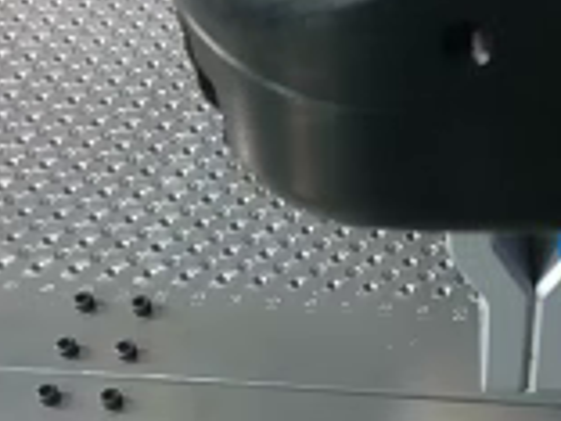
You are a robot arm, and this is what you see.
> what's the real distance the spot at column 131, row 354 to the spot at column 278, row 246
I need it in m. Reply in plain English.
distance from the spot at column 131, row 354 to the spot at column 278, row 246 is roughly 0.103 m
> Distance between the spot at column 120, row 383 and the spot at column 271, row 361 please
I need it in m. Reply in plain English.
Taking depth into account, the spot at column 120, row 383 and the spot at column 271, row 361 are 0.074 m apart.
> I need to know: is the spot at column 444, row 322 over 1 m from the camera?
no
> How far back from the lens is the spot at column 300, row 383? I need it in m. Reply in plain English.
The distance from the camera to the spot at column 300, row 383 is 0.544 m.
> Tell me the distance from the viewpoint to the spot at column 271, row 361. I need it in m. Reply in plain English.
The spot at column 271, row 361 sits 0.556 m from the camera.
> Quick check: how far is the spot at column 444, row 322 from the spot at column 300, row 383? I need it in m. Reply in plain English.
The spot at column 444, row 322 and the spot at column 300, row 383 sit about 0.083 m from each other.
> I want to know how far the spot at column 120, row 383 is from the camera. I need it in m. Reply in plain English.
The camera sees the spot at column 120, row 383 at a depth of 0.555 m.
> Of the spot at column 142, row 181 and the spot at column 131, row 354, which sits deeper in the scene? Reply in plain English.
Between the spot at column 131, row 354 and the spot at column 142, row 181, the one that lies farther from the camera is the spot at column 142, row 181.
